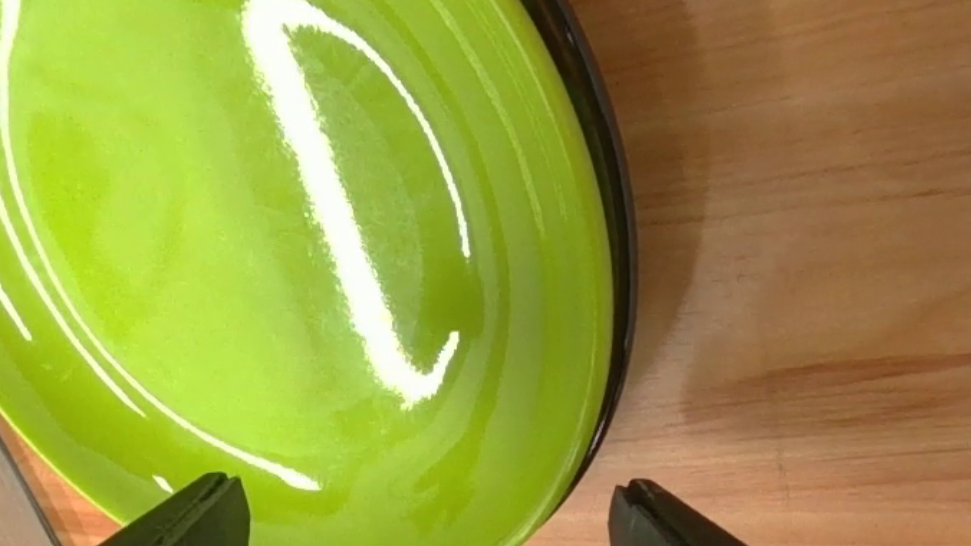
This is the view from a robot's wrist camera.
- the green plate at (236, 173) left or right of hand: Left
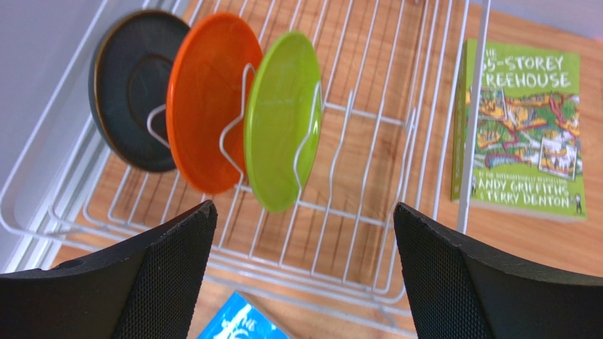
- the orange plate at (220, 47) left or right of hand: Left
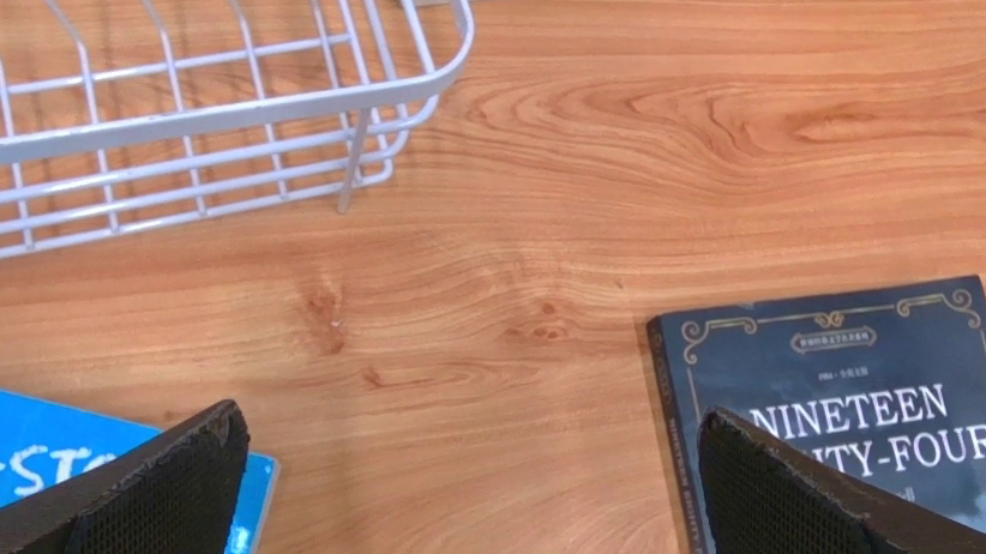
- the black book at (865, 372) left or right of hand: Right
